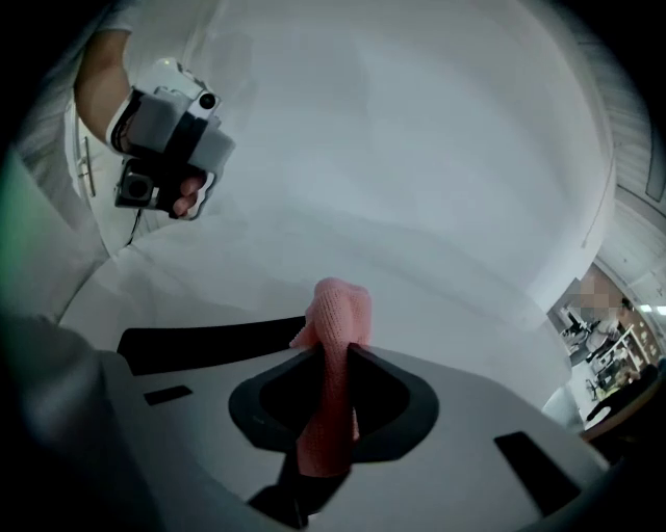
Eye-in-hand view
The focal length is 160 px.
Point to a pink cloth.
(338, 311)
